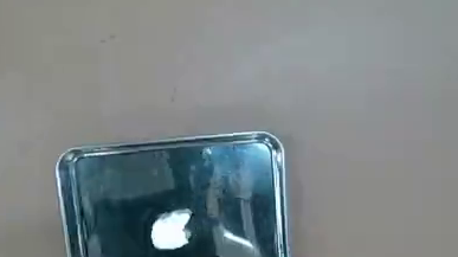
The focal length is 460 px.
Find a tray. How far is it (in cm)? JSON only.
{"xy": [174, 220], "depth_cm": 55.2}
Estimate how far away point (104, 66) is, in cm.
53.3
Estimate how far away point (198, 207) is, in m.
0.548
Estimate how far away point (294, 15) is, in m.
0.511
